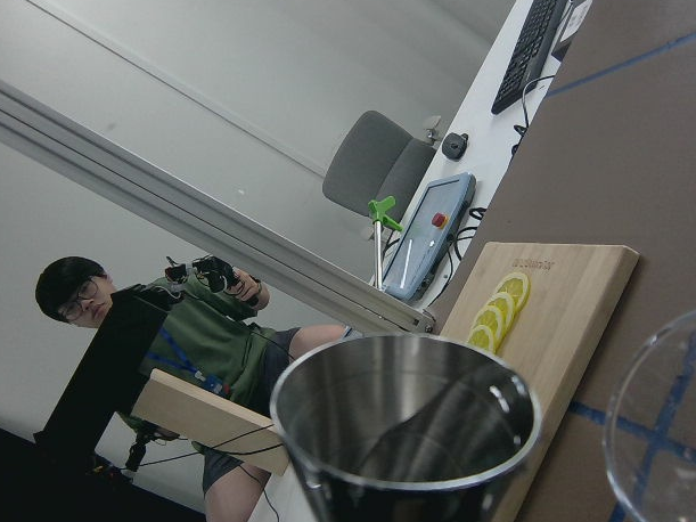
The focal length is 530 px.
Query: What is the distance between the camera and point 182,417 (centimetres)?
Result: About 124.5 centimetres
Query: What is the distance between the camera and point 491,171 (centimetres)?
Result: About 105.9 centimetres
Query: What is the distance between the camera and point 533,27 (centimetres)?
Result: About 119.4 centimetres
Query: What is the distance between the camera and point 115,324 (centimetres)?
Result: About 119.5 centimetres
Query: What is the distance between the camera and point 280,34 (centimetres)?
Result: About 256.1 centimetres
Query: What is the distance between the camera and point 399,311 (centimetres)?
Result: About 69.8 centimetres
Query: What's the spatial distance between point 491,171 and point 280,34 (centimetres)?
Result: About 186.3 centimetres
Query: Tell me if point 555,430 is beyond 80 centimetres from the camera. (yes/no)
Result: No
